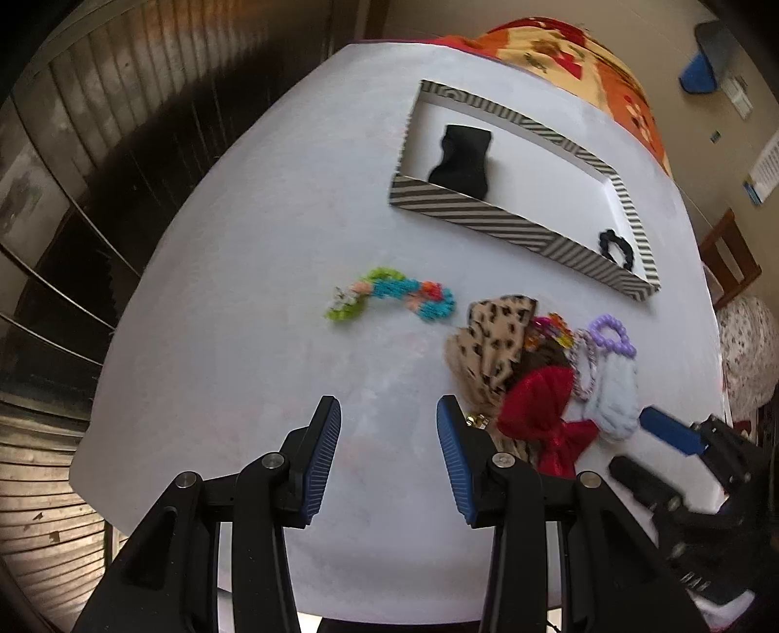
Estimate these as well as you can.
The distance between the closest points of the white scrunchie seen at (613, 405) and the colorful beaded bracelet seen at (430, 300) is 0.129 metres.
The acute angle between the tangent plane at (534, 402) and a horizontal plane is 15 deg.
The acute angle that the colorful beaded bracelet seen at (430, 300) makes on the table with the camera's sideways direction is 5 deg.
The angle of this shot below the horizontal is 67 deg.
